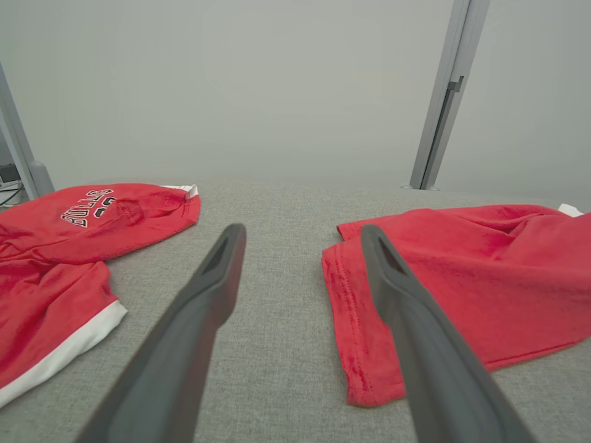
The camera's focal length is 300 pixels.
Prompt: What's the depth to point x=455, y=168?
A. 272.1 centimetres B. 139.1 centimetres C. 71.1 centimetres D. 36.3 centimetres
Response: C

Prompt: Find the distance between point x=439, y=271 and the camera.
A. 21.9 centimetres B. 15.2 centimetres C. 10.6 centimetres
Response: A

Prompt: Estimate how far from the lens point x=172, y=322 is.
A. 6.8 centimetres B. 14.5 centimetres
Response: A

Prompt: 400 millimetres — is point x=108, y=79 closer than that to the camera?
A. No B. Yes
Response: A

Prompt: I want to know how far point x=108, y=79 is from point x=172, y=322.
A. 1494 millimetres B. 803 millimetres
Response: B

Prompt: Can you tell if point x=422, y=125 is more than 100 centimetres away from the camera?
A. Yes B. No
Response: B

